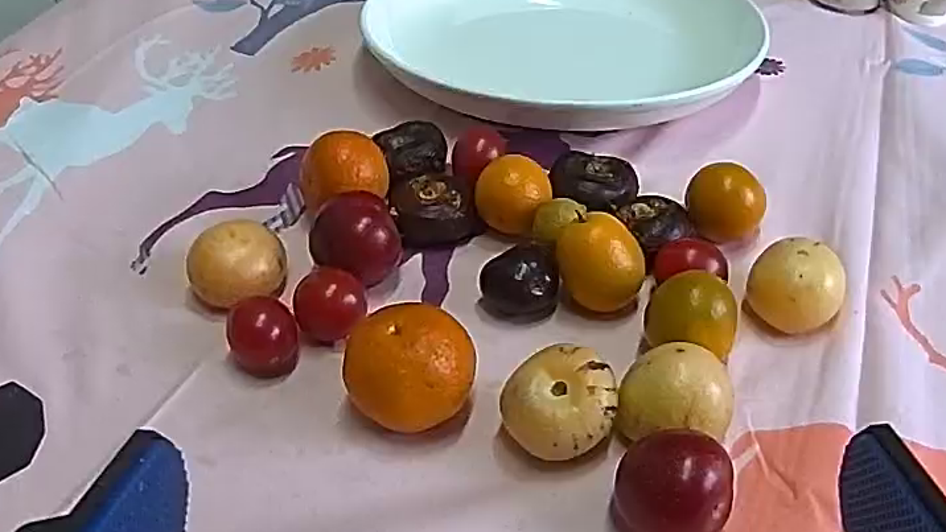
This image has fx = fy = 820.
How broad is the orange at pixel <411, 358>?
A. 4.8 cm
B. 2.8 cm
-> A
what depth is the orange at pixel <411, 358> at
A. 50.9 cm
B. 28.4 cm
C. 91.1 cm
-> B
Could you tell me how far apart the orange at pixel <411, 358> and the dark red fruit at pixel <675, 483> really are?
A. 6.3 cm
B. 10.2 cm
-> B
